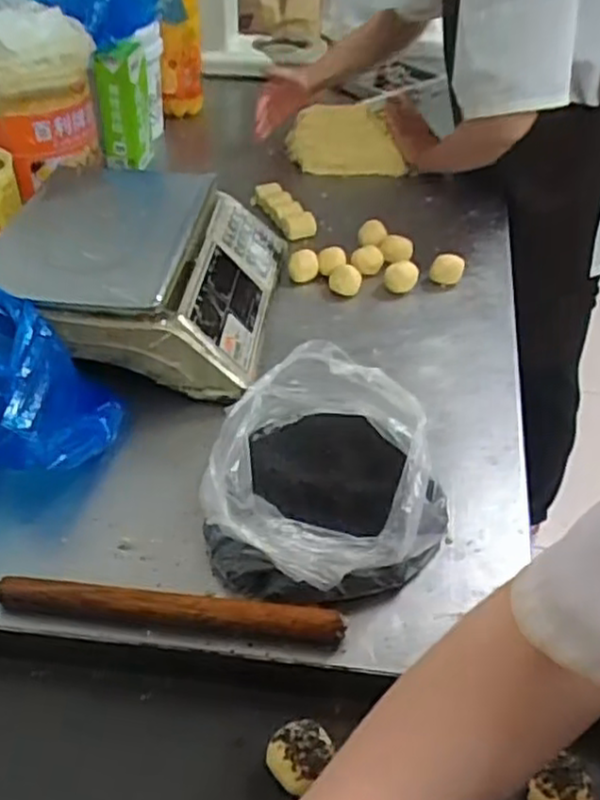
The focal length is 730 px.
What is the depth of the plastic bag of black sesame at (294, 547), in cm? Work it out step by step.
Edges: (322, 339), (322, 603)
True size ~ 24.7 cm
Size in pixels = 603 - 339 = 264 px
Distance = focal length * true size / size in pixels = 730 * 24.7 / 264 = 68.3 cm
